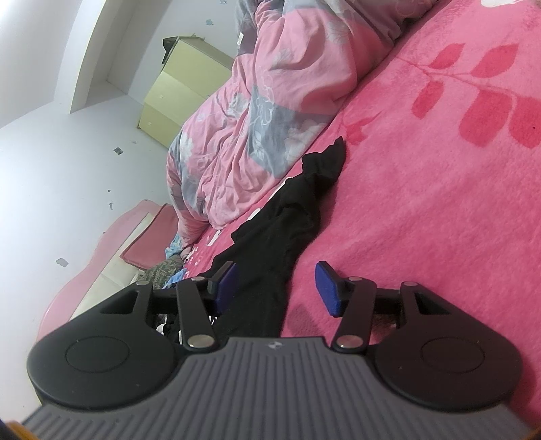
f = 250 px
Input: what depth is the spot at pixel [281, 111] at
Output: I'd estimate 407 millimetres.
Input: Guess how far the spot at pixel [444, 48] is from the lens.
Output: Depth: 187 millimetres.
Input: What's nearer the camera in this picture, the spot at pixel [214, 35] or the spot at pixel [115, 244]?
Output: Going with the spot at pixel [115, 244].
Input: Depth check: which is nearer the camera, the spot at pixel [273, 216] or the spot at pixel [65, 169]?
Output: It's the spot at pixel [273, 216].
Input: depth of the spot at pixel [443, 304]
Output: The camera is 68 millimetres from the spot at pixel [443, 304].
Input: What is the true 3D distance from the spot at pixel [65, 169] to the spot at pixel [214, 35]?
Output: ~1865 millimetres
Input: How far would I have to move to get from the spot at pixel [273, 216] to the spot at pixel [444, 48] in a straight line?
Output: About 291 millimetres apart.
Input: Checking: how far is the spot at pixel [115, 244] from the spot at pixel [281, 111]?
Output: It's about 1533 millimetres.
